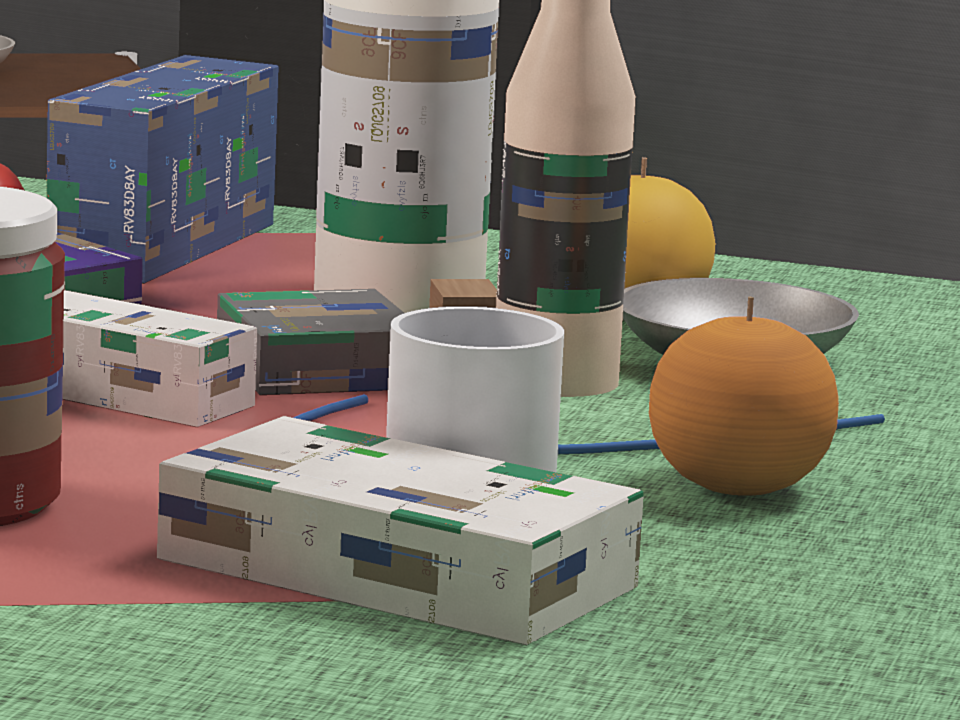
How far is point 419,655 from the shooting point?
128.1 cm

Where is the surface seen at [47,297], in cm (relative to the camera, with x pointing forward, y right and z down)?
(139.5, -17.2, -2.5)

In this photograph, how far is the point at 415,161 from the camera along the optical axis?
5.743 feet

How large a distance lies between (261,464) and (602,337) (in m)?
0.315

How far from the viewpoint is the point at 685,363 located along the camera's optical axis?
1.474 meters

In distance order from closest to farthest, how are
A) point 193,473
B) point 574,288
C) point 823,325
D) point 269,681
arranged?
point 269,681 → point 193,473 → point 574,288 → point 823,325

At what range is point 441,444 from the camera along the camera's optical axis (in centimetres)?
140.9

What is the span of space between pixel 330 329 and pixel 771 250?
2728 mm

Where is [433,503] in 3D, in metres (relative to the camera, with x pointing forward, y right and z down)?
(1.328, -0.018, 0.054)

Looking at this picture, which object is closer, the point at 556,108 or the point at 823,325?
the point at 556,108

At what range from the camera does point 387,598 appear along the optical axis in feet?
4.339

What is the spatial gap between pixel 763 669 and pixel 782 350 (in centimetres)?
22.2

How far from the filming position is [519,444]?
1.412 meters

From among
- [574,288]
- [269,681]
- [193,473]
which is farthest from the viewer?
[574,288]

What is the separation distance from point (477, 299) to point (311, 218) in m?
0.315

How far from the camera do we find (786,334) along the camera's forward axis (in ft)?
4.859

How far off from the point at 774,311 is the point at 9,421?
0.501 metres

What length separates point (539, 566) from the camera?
1293mm

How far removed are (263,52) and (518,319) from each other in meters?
2.212

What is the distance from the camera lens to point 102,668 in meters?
1.251

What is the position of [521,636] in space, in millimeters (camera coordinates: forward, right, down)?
(1295, 15, 102)

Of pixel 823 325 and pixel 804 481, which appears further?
pixel 823 325

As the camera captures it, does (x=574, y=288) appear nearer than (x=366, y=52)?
Yes
